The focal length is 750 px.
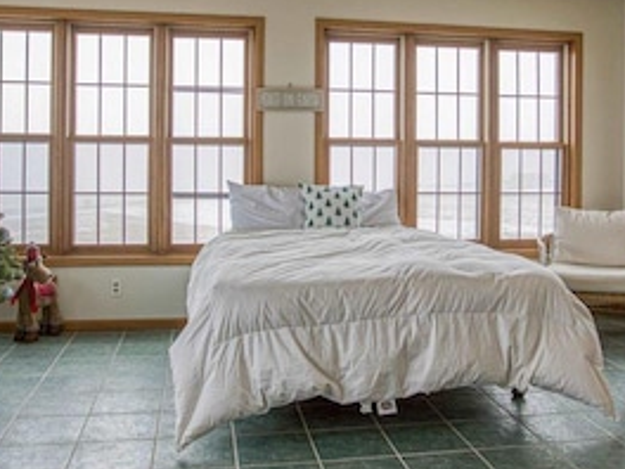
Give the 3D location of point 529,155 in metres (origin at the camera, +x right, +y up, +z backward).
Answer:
(1.83, 0.68, -6.19)

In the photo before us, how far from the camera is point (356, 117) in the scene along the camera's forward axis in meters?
5.88

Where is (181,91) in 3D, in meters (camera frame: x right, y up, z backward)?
(-1.00, 1.11, -5.69)

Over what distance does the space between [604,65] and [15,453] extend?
519 cm

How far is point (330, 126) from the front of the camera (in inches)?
230

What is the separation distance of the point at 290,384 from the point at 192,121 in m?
3.08

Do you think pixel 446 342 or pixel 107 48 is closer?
pixel 446 342

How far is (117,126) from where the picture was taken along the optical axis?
567 centimetres

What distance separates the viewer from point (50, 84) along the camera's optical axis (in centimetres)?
556

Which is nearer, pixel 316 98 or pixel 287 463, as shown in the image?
pixel 287 463

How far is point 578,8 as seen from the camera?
19.6 ft

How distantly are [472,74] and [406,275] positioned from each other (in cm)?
327

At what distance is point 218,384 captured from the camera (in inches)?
122

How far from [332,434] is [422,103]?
329cm

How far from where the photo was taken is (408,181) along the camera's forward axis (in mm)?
5969

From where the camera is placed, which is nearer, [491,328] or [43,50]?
[491,328]

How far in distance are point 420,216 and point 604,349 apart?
179cm

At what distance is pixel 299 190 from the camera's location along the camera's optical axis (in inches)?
214

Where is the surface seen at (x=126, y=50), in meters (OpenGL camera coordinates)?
(-1.40, 1.40, -5.61)

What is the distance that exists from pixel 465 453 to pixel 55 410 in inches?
77.8

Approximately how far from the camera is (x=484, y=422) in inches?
141
